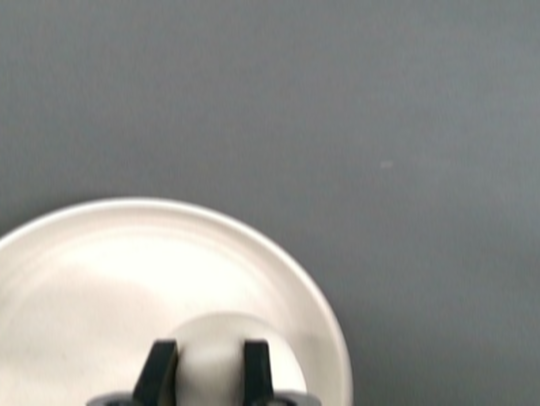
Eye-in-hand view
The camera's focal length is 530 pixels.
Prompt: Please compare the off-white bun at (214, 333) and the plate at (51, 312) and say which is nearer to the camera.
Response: The off-white bun, it seems.

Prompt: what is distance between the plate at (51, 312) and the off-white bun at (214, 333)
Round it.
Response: About 11cm apart.

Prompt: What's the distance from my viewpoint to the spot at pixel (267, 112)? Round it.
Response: It's 25cm away.

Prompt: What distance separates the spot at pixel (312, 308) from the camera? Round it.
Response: Around 26cm.

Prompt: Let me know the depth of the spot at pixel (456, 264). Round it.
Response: It's roughly 29cm from the lens.

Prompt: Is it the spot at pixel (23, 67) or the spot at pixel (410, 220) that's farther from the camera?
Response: It's the spot at pixel (410, 220).

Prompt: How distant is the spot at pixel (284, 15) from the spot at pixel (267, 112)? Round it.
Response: They're about 5cm apart.

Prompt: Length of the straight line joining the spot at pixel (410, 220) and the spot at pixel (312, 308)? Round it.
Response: Close to 7cm.

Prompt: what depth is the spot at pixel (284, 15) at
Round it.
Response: Estimated at 25cm.

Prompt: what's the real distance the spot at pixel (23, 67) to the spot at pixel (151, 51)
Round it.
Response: About 6cm, straight-line.

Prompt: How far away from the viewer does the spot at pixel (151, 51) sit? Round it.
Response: 24cm, roughly.

